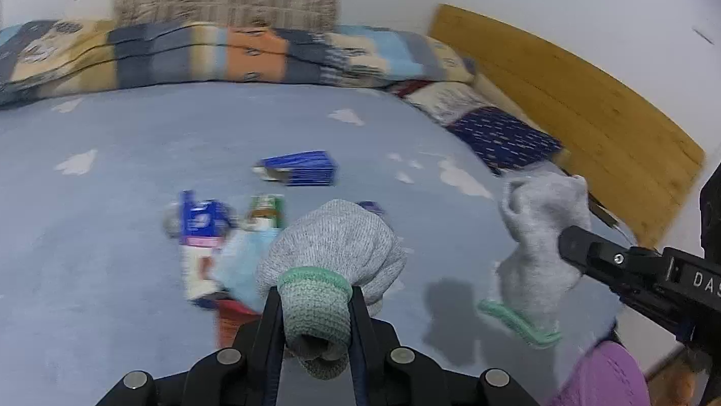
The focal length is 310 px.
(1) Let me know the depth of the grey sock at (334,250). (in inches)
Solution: 4.7 in.
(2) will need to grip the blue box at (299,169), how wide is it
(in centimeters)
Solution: 4.8 cm.
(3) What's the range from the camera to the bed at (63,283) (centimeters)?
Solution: 23.9 cm.
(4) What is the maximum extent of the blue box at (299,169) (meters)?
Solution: 0.119 m.
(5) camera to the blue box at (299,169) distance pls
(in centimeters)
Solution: 42.2 cm.
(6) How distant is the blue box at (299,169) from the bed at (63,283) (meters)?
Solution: 0.330 m.
